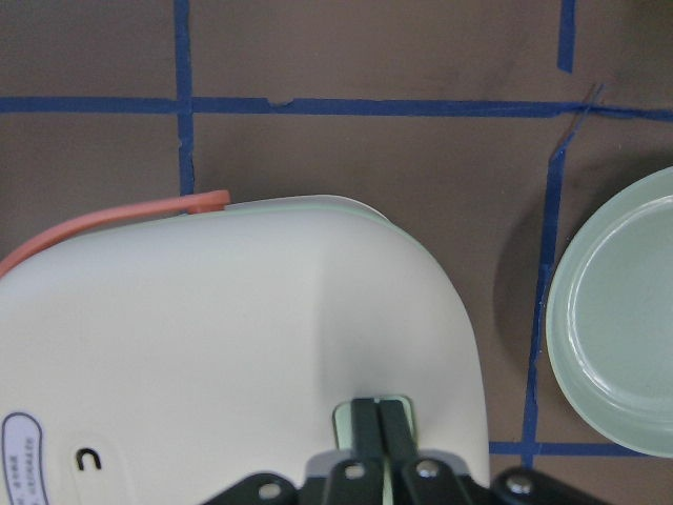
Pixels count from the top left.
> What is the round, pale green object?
A plate
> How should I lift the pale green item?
Grip it gently by its rim and keep it level.
> How much distance separates the camera from point [539, 270] (metres)?
Roughly 0.336 m.
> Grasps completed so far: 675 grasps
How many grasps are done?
675 grasps
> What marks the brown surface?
Strips of blue tape form a grid across it.
